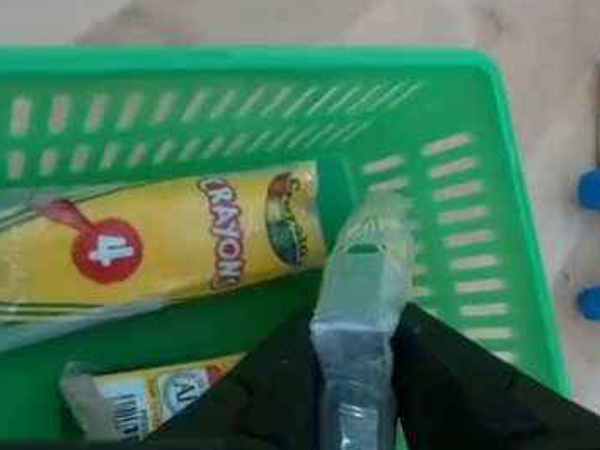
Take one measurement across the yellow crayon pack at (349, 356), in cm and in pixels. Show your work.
True size: about 1.2 cm
Edges: (316, 353), (392, 361)
Apparent size = sqrt((392 - 316)^2 + (361 - 353)^2) = 76 px
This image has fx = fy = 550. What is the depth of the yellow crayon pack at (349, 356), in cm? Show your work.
Distance from the camera = focal length * true size / apparent size = 550 * 1.2 / 76 = 8.7 cm
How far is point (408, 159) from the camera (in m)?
0.168
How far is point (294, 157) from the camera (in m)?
0.170
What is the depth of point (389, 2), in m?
0.214
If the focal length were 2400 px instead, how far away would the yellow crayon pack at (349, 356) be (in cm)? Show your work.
Distance from the camera = focal length * true size / apparent size = 2400 * 1.2 / 76 = 37.9 cm
